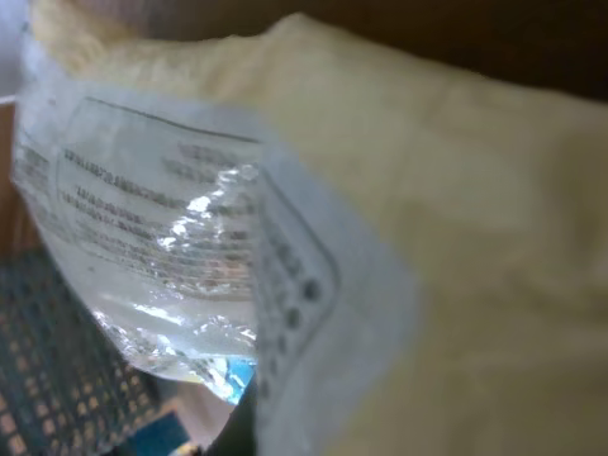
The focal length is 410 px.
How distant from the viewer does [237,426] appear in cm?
6.2

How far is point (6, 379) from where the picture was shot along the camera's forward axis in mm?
559

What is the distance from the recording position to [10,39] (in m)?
0.634

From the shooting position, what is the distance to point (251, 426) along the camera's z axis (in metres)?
0.062

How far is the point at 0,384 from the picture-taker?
0.555 meters
